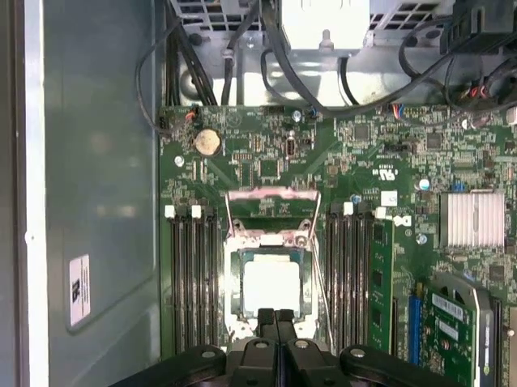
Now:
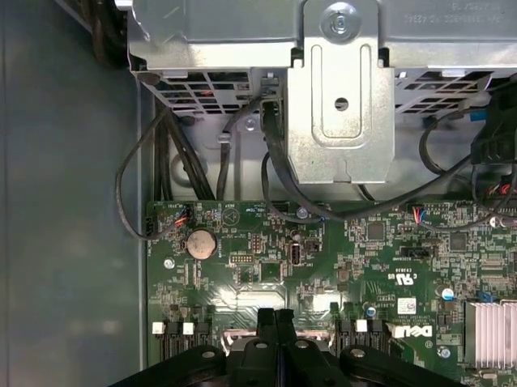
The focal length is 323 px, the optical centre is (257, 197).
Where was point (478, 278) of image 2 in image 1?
[452, 174]
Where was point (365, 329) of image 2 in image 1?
[351, 212]
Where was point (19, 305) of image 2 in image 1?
[70, 111]
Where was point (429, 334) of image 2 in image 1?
[409, 224]
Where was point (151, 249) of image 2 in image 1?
[163, 149]
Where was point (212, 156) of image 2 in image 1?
[217, 72]
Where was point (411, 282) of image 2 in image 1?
[392, 178]
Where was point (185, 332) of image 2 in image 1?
[193, 215]
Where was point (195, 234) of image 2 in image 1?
[202, 132]
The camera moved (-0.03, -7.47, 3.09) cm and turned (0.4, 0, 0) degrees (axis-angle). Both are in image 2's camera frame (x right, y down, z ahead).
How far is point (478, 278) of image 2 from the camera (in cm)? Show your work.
Same point in image 1: (452, 174)
Lens distortion: small
Corrected for the turn = (452, 174) rotated by (-0.4, 0, 0) degrees = (452, 176)
Shift in y = 176 - 278 = -102 px
Pixels from centre = 176 - 197 = -21 px
Depth = (focal length * move down - pixels from centre * move ahead) / shift = (323 * (-7.47) - (-21) * 3.09) / (-102) = (-2412.81 - (-64.89)) / (-102) = -2347.92 / (-102) = 23.0 cm
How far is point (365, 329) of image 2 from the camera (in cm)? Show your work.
Same point in image 1: (351, 212)
Lens distortion: small
Corrected for the turn = (351, 212) rotated by (-0.4, 0, 0) degrees = (351, 214)
Shift in y = 214 - 329 = -115 px
Pixels from centre = 214 - 197 = 17 px
Depth = (focal length * move down - pixels from centre * move ahead) / shift = (323 * (-7.47) - 17 * 3.09) / (-115) = (-2412.81 - 52.53) / (-115) = -2465.34 / (-115) = 21.4 cm
